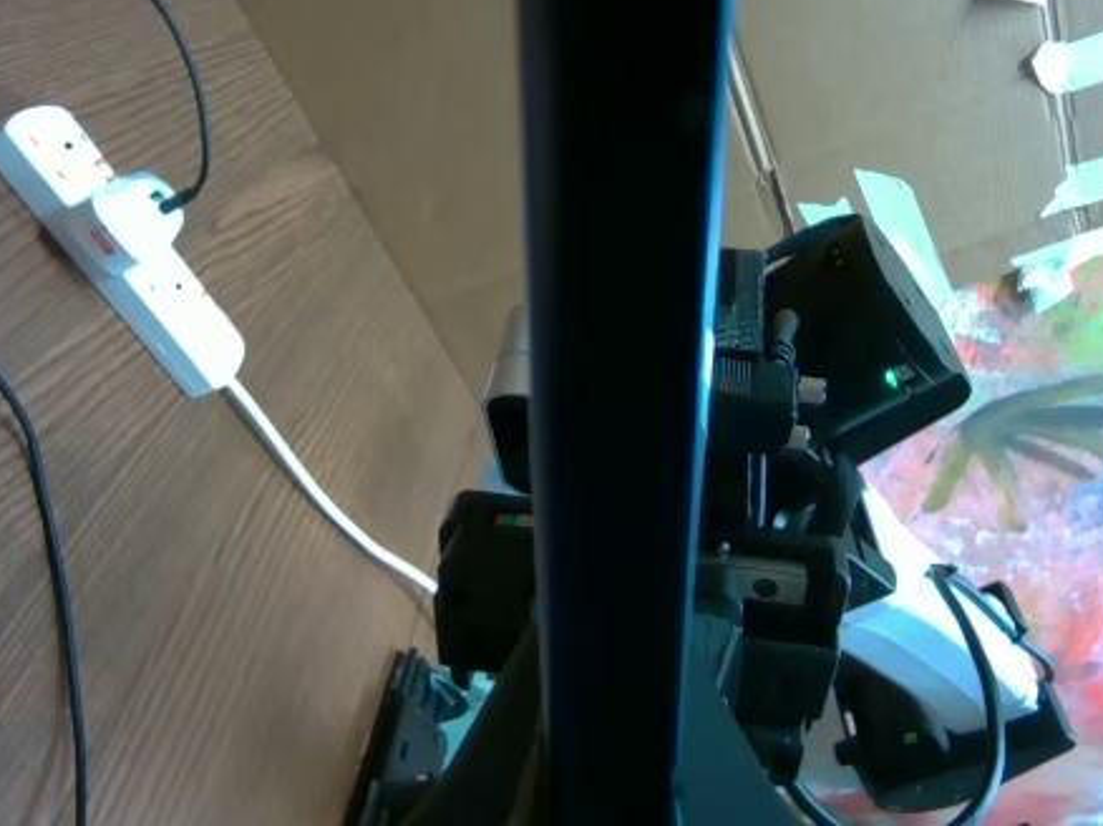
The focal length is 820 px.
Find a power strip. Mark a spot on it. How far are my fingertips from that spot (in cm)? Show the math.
Where the fingertips would meet: pixel (608, 664), depth ≈ 9.5 cm
Power strip: pixel (101, 217), depth ≈ 49.0 cm
Forward = object depth - fingertip depth = 49.0 - 9.5 = 39.5 cm
Right of the fingertips ≈ -31.0 cm
Down from the fingertips ≈ -12.8 cm
Total distance = sqrt(forward^2 + right^2 + down^2) = sqrt(39.5^2 + (-31.0)^2 + (-12.8)^2) = 51.8 cm
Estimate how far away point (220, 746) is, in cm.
50.1
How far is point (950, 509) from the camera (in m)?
1.136
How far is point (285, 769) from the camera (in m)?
0.542
